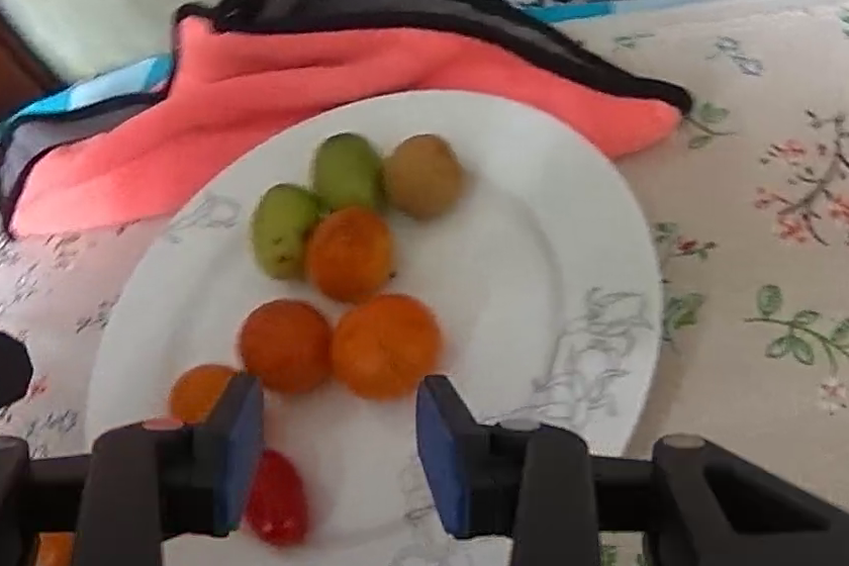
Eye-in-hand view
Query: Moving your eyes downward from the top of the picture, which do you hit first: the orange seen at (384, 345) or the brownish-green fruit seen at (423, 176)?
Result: the brownish-green fruit
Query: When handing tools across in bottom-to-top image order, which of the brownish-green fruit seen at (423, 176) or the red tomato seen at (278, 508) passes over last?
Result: the brownish-green fruit
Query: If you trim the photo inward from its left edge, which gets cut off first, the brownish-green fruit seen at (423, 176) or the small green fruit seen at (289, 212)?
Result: the small green fruit
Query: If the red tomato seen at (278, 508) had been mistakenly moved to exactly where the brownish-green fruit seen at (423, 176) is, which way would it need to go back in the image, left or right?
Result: left
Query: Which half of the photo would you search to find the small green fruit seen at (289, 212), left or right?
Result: left
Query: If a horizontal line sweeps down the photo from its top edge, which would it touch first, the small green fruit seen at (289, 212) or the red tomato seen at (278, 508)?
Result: the small green fruit
